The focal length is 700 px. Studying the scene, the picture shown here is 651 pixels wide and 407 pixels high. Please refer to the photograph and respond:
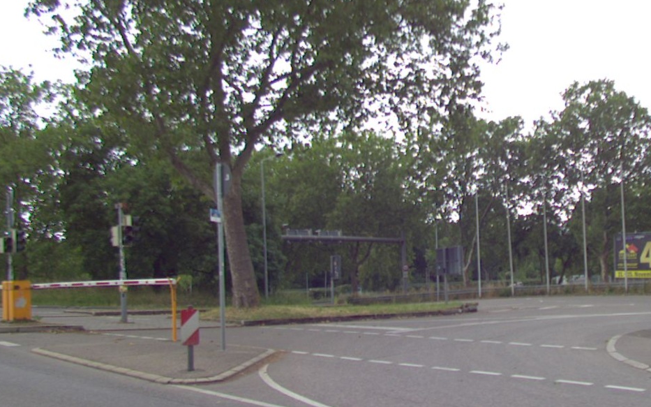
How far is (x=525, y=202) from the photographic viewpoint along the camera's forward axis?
53.8 metres

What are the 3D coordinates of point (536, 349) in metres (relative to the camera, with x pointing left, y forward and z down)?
(-3.81, 12.01, 2.54)

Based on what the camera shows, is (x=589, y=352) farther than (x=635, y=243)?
No

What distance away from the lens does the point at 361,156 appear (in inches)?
2411

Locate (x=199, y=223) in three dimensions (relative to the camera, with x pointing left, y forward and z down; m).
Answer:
(6.42, 38.04, 1.05)

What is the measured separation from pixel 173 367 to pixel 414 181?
46.1 m

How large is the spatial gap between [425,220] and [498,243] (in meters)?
9.96

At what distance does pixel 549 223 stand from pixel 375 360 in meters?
39.6

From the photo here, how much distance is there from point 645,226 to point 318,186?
1084 inches

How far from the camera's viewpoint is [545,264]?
48.2 m

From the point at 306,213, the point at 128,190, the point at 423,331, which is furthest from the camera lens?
the point at 306,213

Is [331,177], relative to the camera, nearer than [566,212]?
No

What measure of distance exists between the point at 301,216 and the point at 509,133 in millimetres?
19477

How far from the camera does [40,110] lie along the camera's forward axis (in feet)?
147

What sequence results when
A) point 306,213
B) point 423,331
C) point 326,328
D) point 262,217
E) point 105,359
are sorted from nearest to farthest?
point 105,359 < point 423,331 < point 326,328 < point 262,217 < point 306,213

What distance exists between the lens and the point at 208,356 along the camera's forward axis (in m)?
11.6

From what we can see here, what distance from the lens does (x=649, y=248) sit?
40.8 metres

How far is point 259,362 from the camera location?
1125 centimetres

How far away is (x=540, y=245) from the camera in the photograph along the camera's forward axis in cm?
4755

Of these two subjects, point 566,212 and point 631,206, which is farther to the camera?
point 566,212

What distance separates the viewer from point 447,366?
33.9ft

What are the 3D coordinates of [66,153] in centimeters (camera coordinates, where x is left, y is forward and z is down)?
(1409, 4162, -258)

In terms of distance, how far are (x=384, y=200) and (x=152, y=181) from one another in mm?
29038
